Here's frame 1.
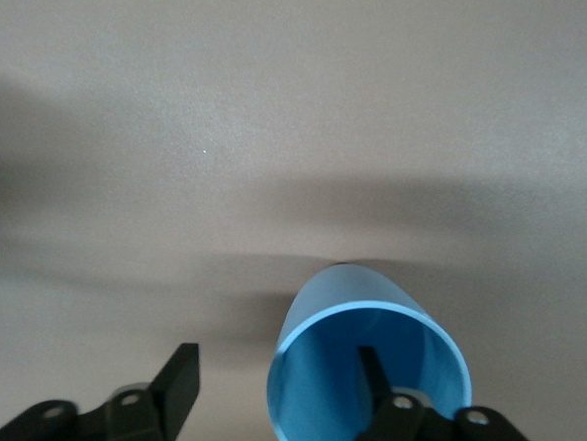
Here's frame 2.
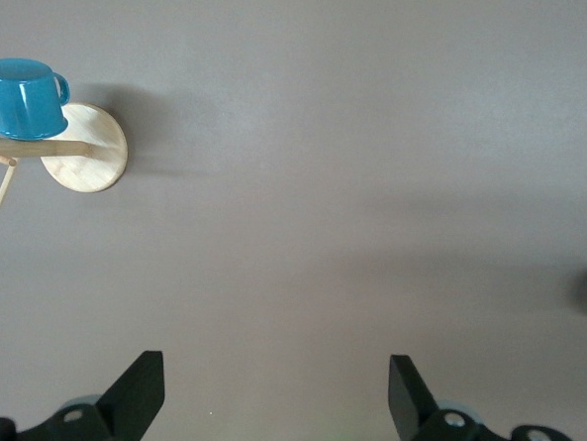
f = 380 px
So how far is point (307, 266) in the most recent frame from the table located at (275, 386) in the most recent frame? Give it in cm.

The 3D distance between point (307, 266) in the most recent frame and the table located at (275, 386) in the most recent frame comes to 22.3 centimeters.

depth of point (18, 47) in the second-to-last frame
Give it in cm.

Along the camera's viewing axis, point (18, 47) in the second-to-last frame is 23.2 centimeters out.

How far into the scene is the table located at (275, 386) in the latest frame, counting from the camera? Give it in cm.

The table located at (275, 386) in the latest frame is at a depth of 64.7 centimeters.

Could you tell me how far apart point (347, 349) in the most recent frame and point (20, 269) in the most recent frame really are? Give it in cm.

The real-world distance between point (347, 349) in the most recent frame and point (20, 269) in the most recent frame is approximately 55.4 centimeters.

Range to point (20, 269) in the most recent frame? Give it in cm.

The depth of point (20, 269) in the most recent frame is 62.9 centimeters.

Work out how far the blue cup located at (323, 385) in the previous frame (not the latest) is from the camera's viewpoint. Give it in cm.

The depth at the blue cup located at (323, 385) in the previous frame (not the latest) is 20.1 centimeters.

